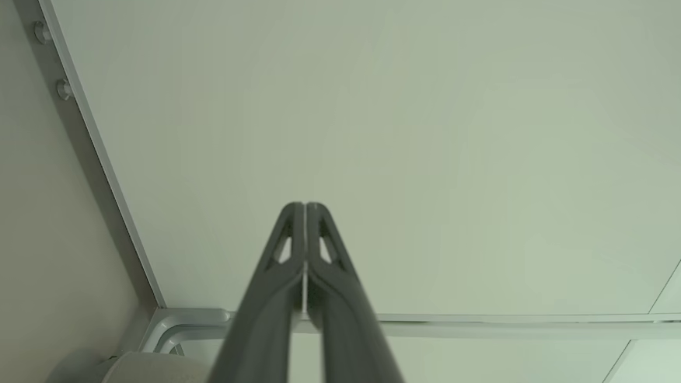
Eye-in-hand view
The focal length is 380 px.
Which is nearest the camera out of point (468, 308) and point (261, 30)? Answer: point (261, 30)
Camera-wise, point (176, 78) or point (557, 255), which is closer? Answer: point (176, 78)
How far from the camera would you say point (138, 245) is? Answer: 31.0 inches
What's the camera's distance to point (557, 106)? Answer: 24.4 inches
Camera-to-point (374, 196) range? Answer: 28.7 inches
How far do you reckon point (176, 78) is from point (468, 308)? Answer: 30.4 inches
